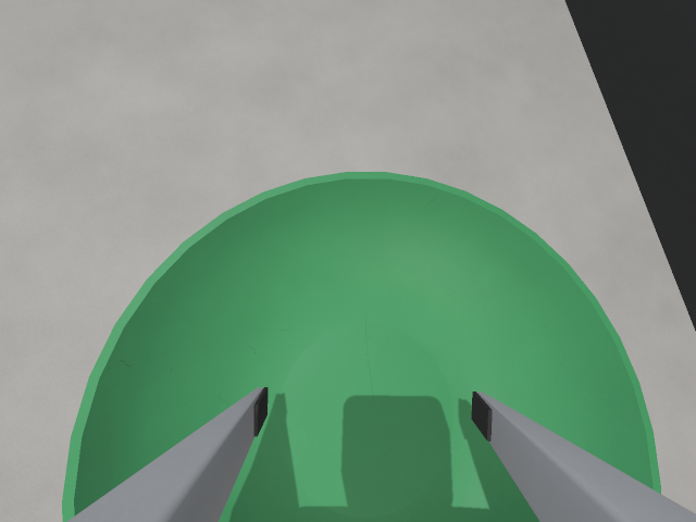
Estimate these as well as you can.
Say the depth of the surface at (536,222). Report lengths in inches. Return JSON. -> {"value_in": 7.5}
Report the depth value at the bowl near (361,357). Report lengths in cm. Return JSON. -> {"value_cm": 15.4}
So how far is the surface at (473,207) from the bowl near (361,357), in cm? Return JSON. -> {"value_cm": 8.2}
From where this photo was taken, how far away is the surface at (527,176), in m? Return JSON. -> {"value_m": 0.198}
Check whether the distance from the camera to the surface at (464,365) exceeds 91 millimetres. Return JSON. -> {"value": true}
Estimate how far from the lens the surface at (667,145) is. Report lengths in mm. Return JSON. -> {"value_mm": 1412}
